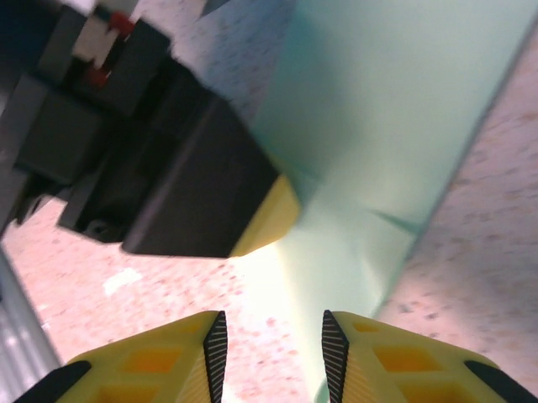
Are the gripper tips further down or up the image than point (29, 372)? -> Up.
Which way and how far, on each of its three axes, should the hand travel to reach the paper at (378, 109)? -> Right: 44 millimetres, up: 47 millimetres and forward: 74 millimetres.
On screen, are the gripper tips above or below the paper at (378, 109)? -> Below.
